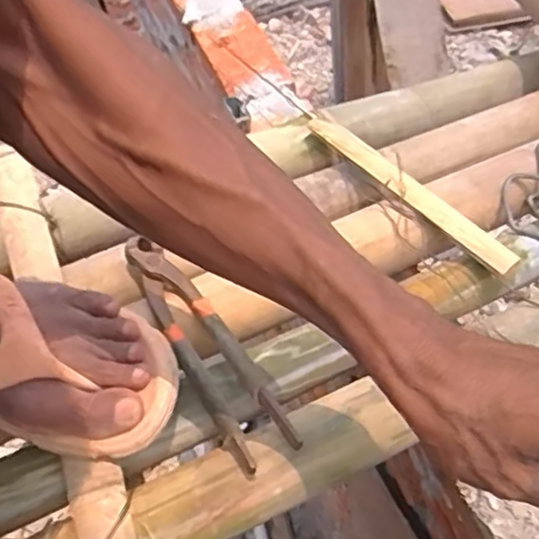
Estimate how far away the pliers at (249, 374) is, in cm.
47.7
